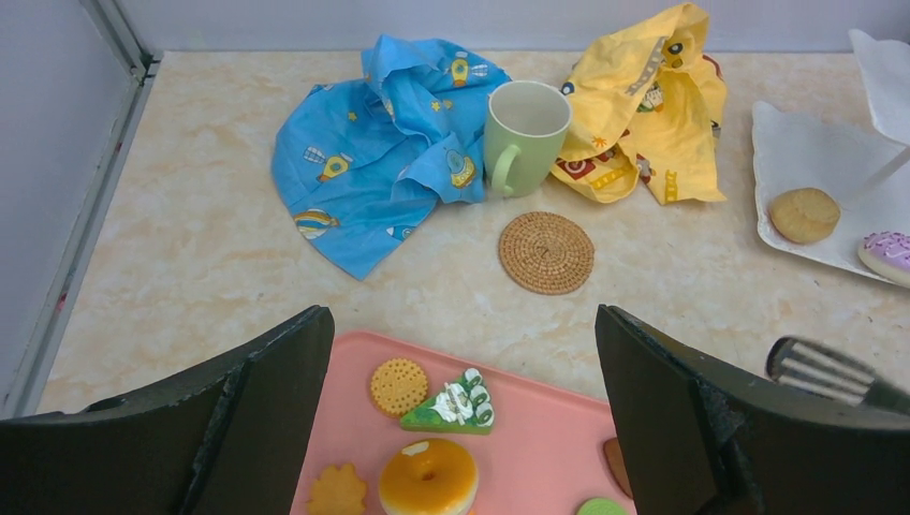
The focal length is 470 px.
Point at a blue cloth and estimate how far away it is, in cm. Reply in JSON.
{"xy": [377, 156], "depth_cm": 50.8}
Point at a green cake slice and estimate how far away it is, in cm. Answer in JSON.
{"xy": [456, 412], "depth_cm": 34.7}
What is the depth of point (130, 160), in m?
0.500
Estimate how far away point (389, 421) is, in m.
0.372
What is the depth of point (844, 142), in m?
0.599
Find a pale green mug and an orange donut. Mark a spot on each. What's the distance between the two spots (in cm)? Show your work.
Pale green mug: pixel (529, 109), depth ≈ 47.7 cm
Orange donut: pixel (430, 477), depth ≈ 32.0 cm
Difference in the image plane ≈ 31.8 cm
Depth difference = 47.7 − 32.0 = 15.7 cm
Total distance = √(difference in the image plane² + depth difference²) = √(31.8² + 15.7²) = 35.5 cm
